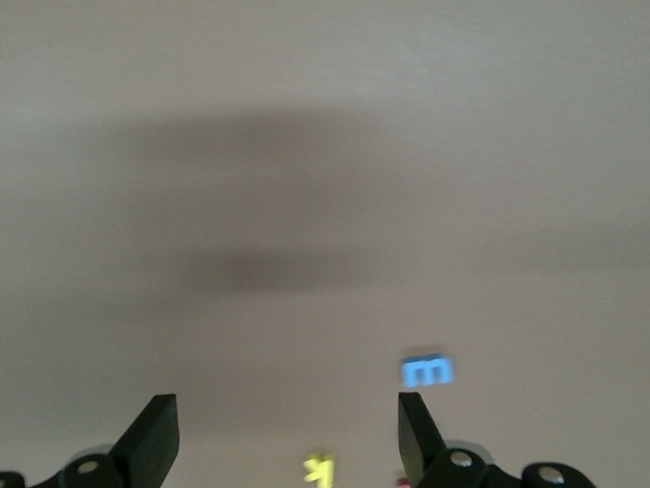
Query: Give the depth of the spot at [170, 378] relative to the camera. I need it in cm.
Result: Roughly 37.0 cm.
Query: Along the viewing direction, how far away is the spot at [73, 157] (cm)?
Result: Roughly 31.4 cm.
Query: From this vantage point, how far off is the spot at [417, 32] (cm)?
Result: Roughly 28.3 cm.
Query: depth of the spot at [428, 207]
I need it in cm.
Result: Roughly 31.8 cm.
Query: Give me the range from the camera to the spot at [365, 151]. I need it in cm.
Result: Roughly 30.7 cm.
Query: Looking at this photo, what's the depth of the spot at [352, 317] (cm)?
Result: Roughly 34.7 cm.
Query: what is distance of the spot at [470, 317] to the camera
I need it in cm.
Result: Roughly 34.4 cm.
